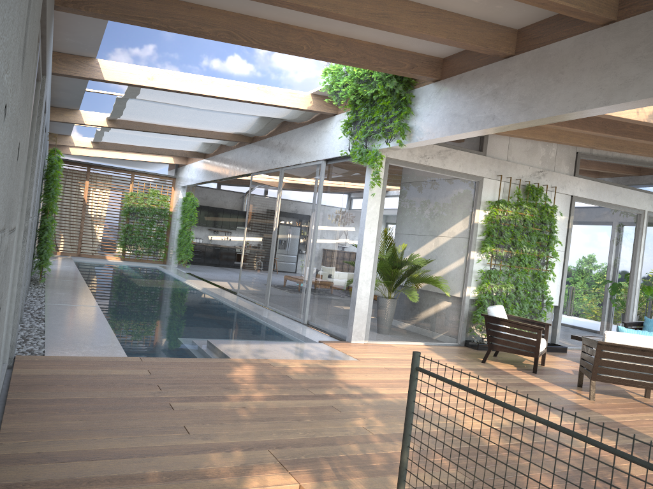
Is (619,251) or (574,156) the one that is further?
(619,251)

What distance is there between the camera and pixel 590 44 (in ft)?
15.8

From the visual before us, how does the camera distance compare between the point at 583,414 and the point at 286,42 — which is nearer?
the point at 583,414

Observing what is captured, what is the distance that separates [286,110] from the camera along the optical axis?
9.57 metres

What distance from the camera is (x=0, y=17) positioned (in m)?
1.09

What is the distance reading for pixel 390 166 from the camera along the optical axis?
8075 millimetres

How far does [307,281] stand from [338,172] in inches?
74.3

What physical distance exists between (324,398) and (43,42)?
137 inches

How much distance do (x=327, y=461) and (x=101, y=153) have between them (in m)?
16.3

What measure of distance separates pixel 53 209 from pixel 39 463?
8339 millimetres

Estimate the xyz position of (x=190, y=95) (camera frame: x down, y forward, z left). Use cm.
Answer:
(-232, 879, 212)

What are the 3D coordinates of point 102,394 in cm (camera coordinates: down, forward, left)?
(113, 427, 169)

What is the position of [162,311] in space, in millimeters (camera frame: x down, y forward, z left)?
(1107, 9303, 2701)

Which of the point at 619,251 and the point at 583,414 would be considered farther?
the point at 619,251

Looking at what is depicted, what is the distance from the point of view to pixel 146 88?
28.0 ft

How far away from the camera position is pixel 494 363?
7552mm

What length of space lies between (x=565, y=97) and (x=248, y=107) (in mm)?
5620

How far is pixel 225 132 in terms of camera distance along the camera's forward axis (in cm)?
1252

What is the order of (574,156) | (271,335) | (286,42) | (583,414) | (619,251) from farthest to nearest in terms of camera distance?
(619,251), (574,156), (271,335), (286,42), (583,414)

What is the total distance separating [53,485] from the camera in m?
2.75

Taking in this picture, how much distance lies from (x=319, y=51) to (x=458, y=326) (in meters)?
4.83

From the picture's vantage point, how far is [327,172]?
30.6ft

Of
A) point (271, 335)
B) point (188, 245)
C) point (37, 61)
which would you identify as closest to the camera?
point (37, 61)
